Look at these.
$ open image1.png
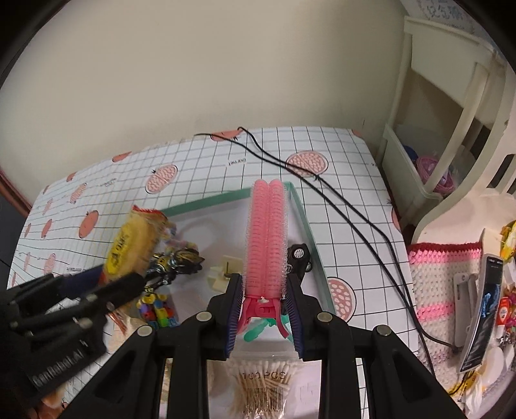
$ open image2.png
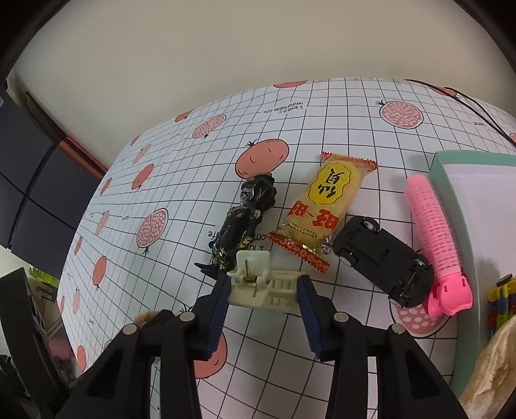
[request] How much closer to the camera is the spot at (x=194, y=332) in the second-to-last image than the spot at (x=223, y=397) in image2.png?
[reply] 5.2 centimetres
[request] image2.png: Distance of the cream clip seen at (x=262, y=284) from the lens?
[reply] approximately 11.2 centimetres
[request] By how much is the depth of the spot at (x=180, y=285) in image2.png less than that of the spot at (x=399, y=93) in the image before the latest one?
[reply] 7.1 centimetres
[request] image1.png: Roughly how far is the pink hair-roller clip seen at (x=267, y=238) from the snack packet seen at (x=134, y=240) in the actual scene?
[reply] approximately 9.5 centimetres
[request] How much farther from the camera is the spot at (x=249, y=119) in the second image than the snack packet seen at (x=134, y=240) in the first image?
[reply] 15.9 centimetres
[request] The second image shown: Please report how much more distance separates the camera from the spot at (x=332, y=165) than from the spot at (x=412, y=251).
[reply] approximately 5.0 centimetres
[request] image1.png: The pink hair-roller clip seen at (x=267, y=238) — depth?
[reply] approximately 12.3 centimetres
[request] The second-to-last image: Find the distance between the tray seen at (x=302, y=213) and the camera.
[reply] approximately 22.6 centimetres
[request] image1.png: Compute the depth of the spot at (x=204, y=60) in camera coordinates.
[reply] approximately 27.3 centimetres
